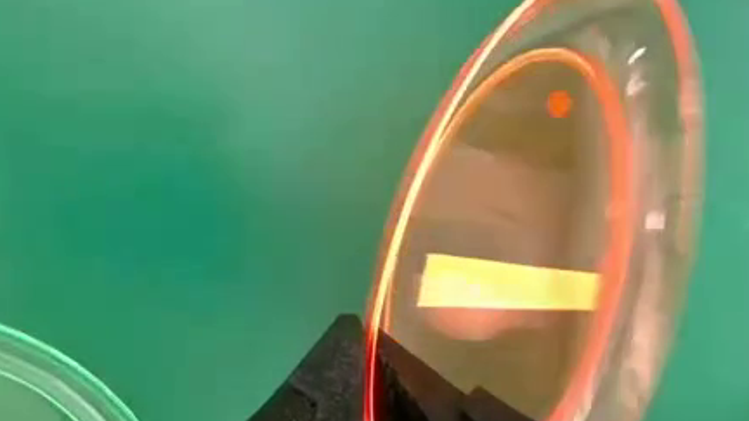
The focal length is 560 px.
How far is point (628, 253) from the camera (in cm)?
18.2
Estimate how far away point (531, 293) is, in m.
0.161
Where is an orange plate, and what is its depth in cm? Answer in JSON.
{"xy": [534, 253], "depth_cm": 16.5}
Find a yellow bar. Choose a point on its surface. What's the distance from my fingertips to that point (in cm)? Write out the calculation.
Where the fingertips would meet: at (356, 332), depth ≈ 10.9 cm
Yellow bar: at (507, 284), depth ≈ 15.8 cm
Ahead = object depth − fingertip depth = 15.8 − 10.9 = 4.9 cm
Right of the fingertips ≈ 4.7 cm
Down from the fingertips ≈ -0.5 cm
Straight-line distance = √(ahead² + right² + down²) = √(4.9² + 4.7² + (-0.5)²) = 6.8 cm
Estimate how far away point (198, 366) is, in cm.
16.3
